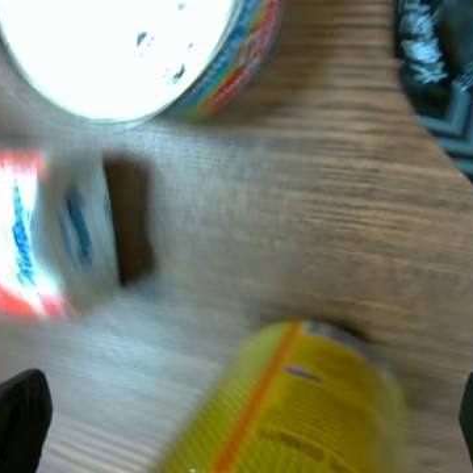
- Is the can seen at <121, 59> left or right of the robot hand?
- Left
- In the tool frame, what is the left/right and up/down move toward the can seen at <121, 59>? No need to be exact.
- Left by 0.03m, then up by 0.07m
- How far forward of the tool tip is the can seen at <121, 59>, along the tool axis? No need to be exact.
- 0.04m
